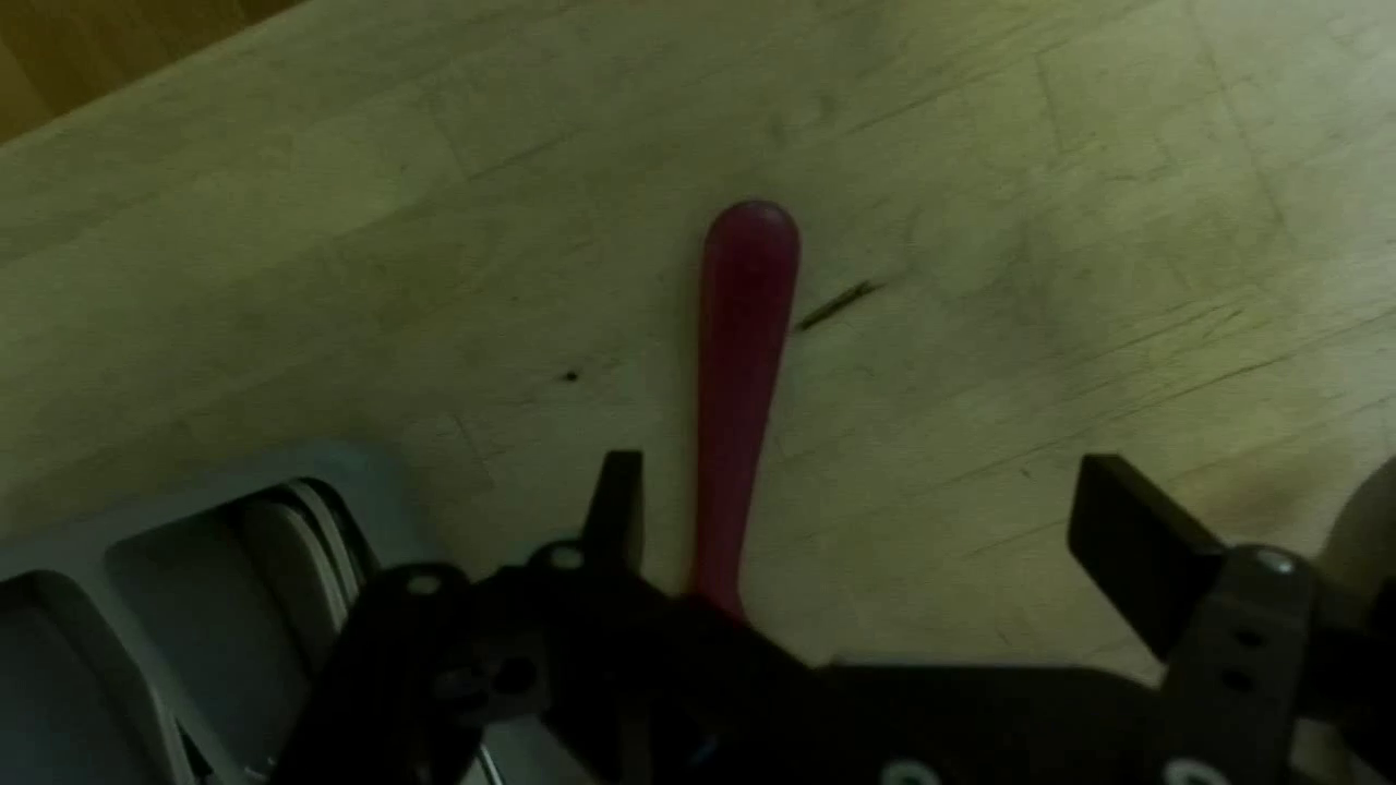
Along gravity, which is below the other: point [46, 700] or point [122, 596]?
point [46, 700]
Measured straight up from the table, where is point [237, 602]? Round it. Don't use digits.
two centimetres
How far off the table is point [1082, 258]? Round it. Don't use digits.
zero centimetres
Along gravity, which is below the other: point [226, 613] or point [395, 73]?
point [395, 73]
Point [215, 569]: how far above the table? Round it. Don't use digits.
two centimetres
